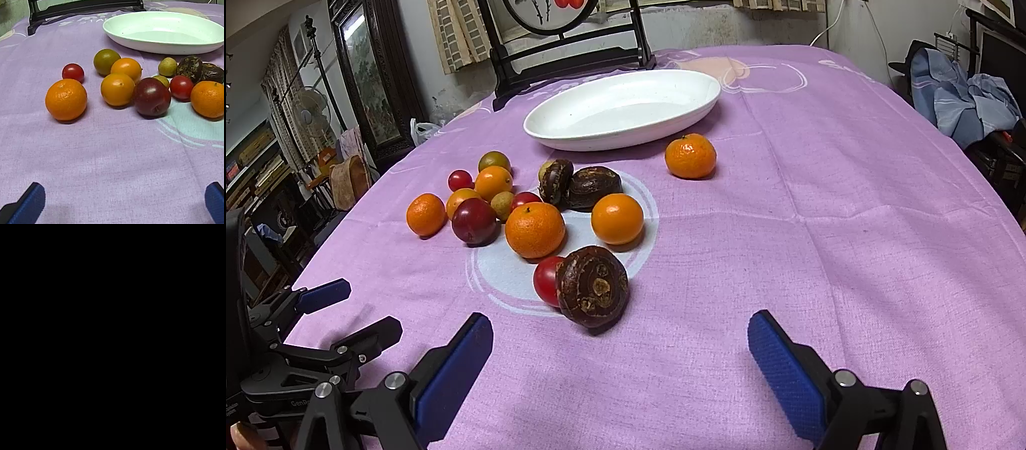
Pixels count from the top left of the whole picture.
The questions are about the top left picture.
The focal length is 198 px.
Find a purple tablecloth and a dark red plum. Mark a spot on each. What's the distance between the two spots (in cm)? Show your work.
Purple tablecloth: pixel (124, 154), depth ≈ 16.8 cm
Dark red plum: pixel (152, 97), depth ≈ 18.2 cm
Offset across the image ≈ 5.8 cm
Depth offset = 18.2 - 16.8 = 1.4 cm
Distance = sqrt(offset across the image^2 + depth offset^2) = sqrt(5.8^2 + 1.4^2) = 6.0 cm
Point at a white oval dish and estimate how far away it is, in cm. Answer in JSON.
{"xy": [165, 47], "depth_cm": 26.7}
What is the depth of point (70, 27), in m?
0.444
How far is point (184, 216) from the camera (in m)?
0.124
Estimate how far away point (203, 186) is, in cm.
14.0
